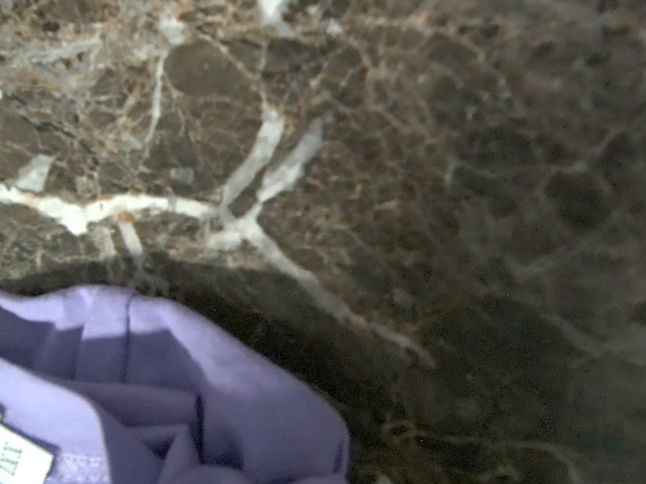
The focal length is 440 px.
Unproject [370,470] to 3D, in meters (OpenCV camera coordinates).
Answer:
(0.009, 0.044, 0.095)

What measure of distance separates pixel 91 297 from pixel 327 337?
0.059 metres

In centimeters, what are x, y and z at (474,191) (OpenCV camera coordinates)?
(2.7, -0.9, 9.1)

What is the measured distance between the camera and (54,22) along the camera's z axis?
103 mm

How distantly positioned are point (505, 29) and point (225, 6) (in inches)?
2.21

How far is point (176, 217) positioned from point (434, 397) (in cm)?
6.6

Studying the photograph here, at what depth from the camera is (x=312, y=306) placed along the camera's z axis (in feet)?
0.317

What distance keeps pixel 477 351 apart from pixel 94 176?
9.4cm

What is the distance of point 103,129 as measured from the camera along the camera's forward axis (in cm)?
10.3

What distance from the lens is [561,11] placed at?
0.087 meters

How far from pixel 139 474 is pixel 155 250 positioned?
4.6 centimetres

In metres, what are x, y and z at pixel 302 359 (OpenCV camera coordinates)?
(-0.005, 0.024, 0.097)

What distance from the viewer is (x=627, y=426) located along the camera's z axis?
3.48 inches

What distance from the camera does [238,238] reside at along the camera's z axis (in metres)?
0.099

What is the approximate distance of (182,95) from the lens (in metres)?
0.100

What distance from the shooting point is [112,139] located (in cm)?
10.3

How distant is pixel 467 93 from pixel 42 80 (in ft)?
0.333

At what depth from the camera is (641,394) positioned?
8.8 centimetres
